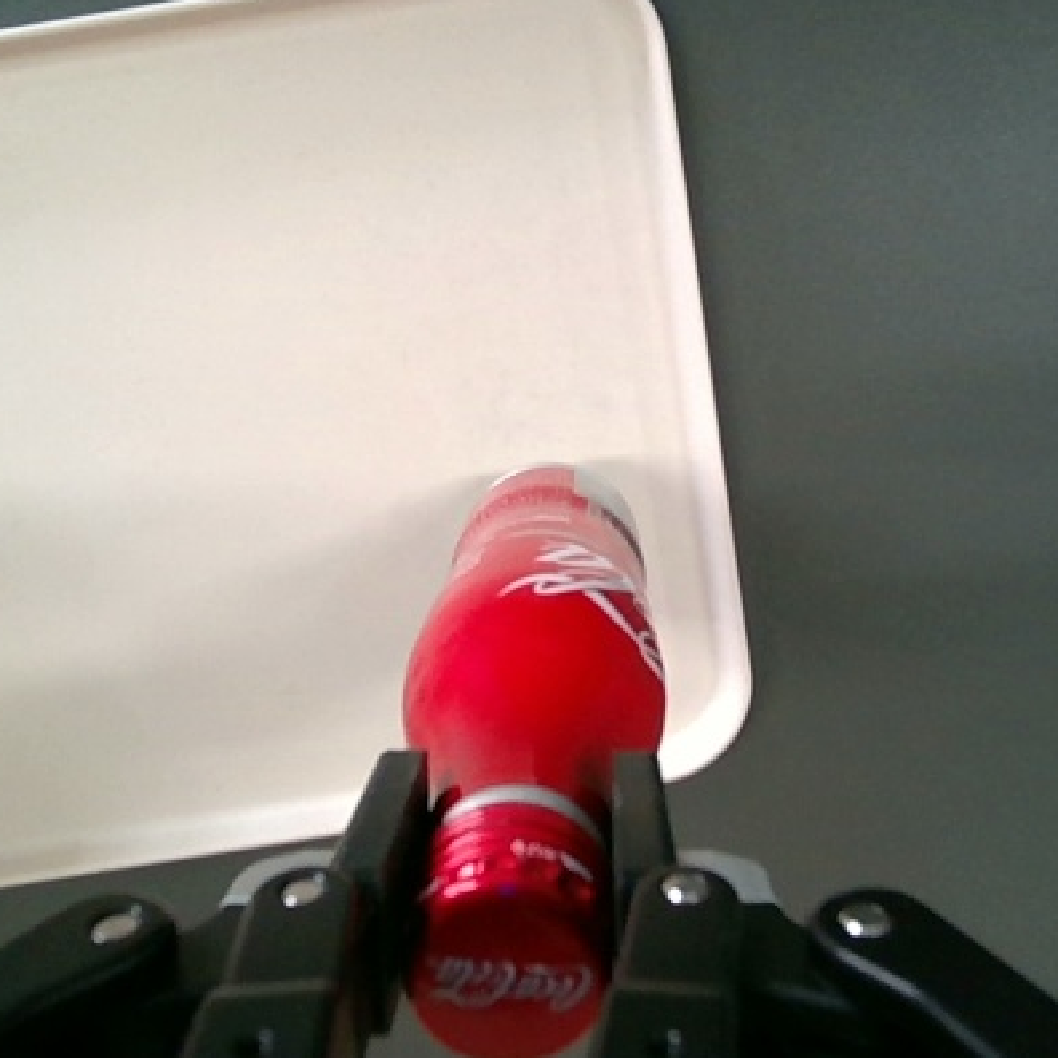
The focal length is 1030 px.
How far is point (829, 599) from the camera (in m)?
0.349
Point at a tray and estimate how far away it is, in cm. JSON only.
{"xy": [134, 335], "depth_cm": 32.2}
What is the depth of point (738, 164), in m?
0.323
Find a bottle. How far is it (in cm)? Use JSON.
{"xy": [538, 679], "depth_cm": 16.2}
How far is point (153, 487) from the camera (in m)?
0.330
